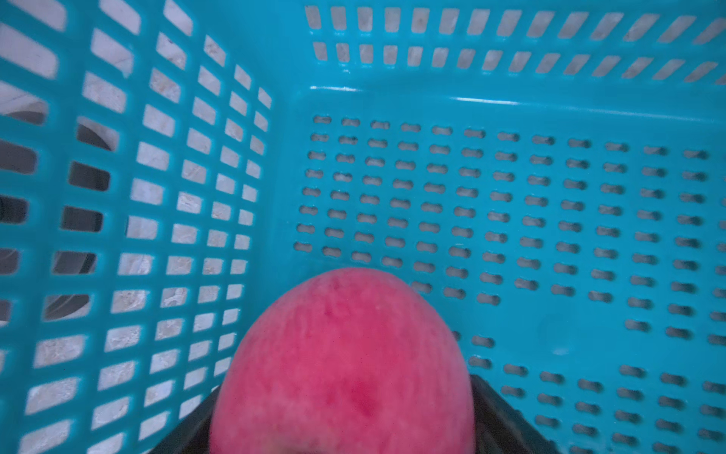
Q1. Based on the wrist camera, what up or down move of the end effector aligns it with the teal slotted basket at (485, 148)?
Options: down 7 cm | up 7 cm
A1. up 7 cm

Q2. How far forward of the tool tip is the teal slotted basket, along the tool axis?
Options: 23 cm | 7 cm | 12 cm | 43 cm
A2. 7 cm

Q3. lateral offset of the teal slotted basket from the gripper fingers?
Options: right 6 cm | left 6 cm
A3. right 6 cm

